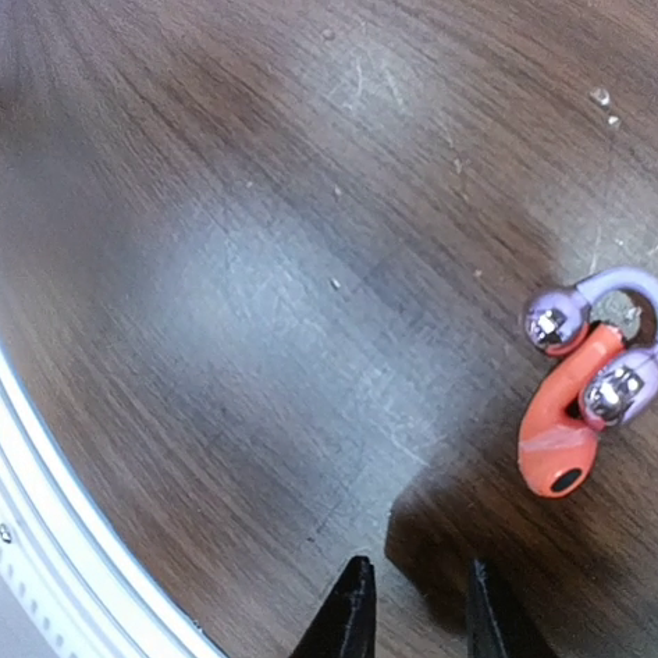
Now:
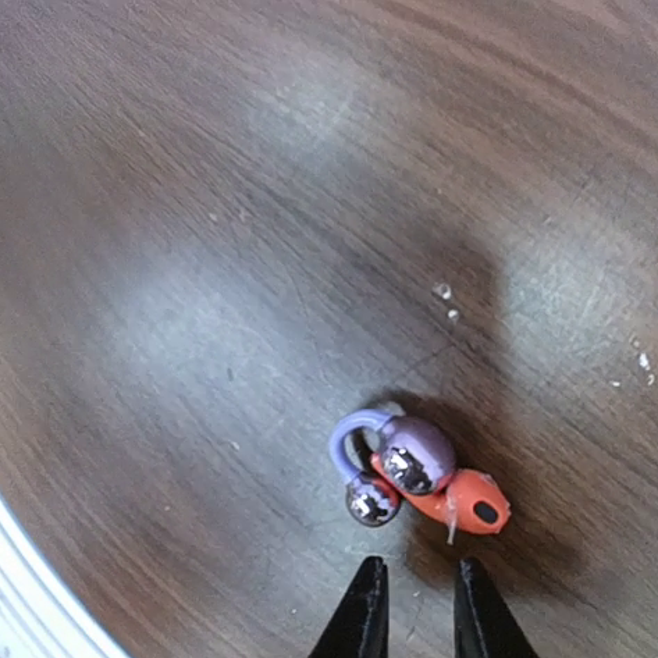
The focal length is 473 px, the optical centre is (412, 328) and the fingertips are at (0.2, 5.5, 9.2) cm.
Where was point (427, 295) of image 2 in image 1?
[582, 100]
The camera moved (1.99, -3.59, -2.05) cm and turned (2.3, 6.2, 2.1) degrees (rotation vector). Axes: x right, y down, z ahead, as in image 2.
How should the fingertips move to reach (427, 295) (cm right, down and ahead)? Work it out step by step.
Same point in image 1: (582, 100)
Lens distortion: too large to triangulate
Depth by eye ≈ 10.8 cm
Right of the camera = (x - centre x) * depth / focal length = (427 - 412) * 10.8 / 473 = 0.3 cm
Down from the camera = (y - centre y) * depth / focal length = (295 - 328) * 10.8 / 473 = -0.8 cm
Offset = (right, down, depth) - fingertips = (0.3, -0.8, 10.8) - (0.2, 5.5, 9.2) = (0.1, -6.3, 1.6) cm
If I closed now, would that point be between the fingertips? no
